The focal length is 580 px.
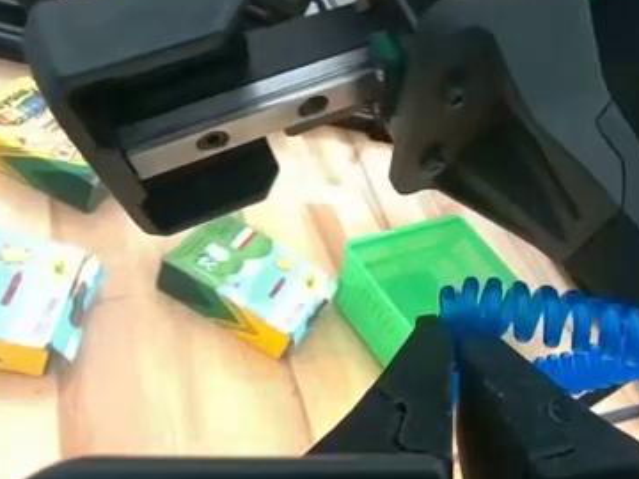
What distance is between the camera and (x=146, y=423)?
0.333 meters

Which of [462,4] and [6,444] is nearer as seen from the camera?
[462,4]

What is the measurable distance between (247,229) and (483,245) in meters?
0.209

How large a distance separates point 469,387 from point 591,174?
0.043 meters

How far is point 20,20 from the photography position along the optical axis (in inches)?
20.42

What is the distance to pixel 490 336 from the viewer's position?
9.3 centimetres

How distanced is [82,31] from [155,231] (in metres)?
0.051

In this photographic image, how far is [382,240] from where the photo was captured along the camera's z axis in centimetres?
44.5

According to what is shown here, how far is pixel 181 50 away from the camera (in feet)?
0.290

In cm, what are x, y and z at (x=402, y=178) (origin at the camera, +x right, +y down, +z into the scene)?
(1.9, -1.4, 12.7)

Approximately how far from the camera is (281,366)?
0.394m

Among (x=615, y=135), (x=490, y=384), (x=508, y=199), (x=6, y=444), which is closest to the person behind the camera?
(x=490, y=384)

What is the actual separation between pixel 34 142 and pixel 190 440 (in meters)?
0.226

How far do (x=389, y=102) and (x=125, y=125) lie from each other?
0.049 m

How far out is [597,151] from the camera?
9.4 cm

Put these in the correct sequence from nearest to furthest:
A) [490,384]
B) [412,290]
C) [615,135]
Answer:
[490,384], [615,135], [412,290]

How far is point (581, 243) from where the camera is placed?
0.351 ft

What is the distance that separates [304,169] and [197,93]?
0.460 meters

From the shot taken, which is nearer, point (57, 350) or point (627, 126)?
point (627, 126)

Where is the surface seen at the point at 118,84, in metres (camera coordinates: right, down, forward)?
(-0.030, -0.023, 0.092)

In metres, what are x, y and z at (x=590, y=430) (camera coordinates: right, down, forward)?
(0.030, 0.022, 0.061)

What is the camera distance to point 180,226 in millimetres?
135

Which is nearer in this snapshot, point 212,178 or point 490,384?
point 490,384
